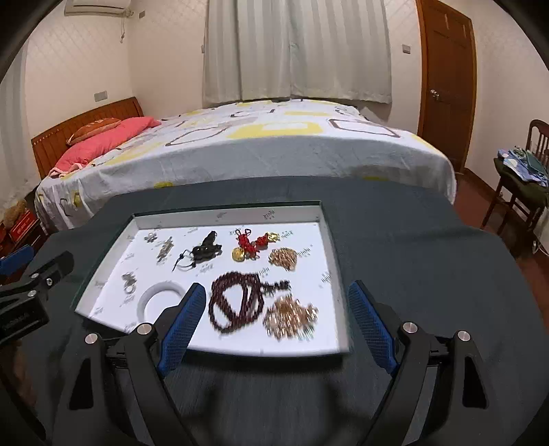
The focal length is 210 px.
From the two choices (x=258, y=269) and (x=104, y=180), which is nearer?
(x=258, y=269)

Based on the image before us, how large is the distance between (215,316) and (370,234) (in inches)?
9.13

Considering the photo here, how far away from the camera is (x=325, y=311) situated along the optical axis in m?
0.195

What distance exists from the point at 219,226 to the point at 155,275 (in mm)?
121

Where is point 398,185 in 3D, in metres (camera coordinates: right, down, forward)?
(0.285, -0.106, 0.429)

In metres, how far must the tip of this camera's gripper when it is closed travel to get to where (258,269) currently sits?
0.120

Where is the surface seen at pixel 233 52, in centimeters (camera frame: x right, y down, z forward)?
(-37.4, -150.8, 127.6)

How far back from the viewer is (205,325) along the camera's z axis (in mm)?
190

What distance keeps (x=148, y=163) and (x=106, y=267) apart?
0.403 meters

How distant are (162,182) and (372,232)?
21.51 inches

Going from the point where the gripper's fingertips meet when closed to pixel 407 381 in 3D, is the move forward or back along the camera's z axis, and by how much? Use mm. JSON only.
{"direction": "back", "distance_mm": 86}

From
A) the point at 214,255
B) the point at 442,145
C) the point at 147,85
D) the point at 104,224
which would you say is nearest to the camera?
the point at 214,255

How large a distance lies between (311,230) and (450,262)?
8.45 inches

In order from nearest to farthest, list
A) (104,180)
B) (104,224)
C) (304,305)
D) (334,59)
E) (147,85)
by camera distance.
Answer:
(304,305) < (104,224) < (104,180) < (334,59) < (147,85)

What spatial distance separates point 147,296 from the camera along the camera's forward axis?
21.1cm

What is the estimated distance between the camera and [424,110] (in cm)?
140.9

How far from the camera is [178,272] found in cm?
24.7

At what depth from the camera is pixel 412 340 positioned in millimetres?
61

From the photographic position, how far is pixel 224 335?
18.1 cm

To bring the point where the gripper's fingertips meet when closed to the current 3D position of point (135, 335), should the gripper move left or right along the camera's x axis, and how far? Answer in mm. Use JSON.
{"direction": "left", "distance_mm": 58}

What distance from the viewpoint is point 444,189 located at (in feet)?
1.482

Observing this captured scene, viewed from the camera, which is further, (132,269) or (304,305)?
(132,269)

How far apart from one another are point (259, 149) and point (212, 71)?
158.2cm

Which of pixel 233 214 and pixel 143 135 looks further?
pixel 143 135

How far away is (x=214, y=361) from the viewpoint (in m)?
0.160

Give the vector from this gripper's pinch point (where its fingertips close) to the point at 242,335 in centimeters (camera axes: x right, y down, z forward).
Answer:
(-3.4, 6.4, 5.2)

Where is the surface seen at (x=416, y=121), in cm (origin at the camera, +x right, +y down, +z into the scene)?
(136.0, -106.0, 152.1)
